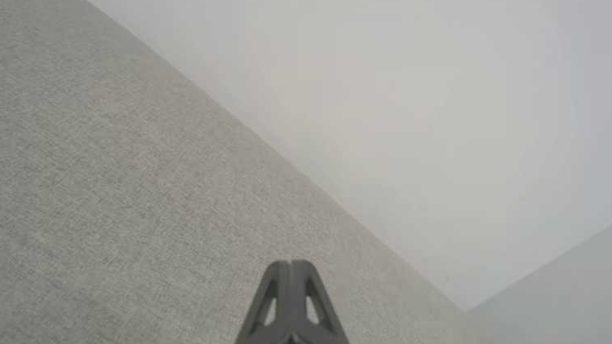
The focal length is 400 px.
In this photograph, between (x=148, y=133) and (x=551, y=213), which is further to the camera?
(x=551, y=213)

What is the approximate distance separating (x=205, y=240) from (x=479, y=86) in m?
0.50

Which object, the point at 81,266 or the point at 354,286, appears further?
the point at 354,286

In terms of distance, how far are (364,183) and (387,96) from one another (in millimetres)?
153

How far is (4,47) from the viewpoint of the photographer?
26.6cm

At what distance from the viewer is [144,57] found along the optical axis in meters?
0.41

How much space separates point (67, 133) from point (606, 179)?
0.76 metres

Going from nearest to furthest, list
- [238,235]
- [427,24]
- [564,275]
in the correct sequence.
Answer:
[238,235] < [427,24] < [564,275]

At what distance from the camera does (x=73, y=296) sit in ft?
0.57

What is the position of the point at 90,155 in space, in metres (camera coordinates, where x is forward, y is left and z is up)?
(0.241, 0.131, 0.010)

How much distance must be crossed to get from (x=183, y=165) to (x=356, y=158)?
0.42m

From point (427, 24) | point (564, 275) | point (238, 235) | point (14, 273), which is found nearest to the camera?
point (14, 273)

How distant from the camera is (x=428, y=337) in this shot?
0.36 meters

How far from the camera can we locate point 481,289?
0.78 meters

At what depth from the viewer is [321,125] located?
2.156 feet

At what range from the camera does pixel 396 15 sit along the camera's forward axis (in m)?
0.57

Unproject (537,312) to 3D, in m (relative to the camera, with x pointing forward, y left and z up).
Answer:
(0.789, -0.465, -0.282)

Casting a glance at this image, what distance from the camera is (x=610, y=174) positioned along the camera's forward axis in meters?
0.65

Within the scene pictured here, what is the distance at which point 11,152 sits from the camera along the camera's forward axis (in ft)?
0.67

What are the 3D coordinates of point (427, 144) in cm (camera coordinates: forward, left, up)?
(65.6, -19.5, 4.4)

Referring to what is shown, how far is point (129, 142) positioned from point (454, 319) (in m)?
0.38

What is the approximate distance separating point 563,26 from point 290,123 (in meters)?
0.40
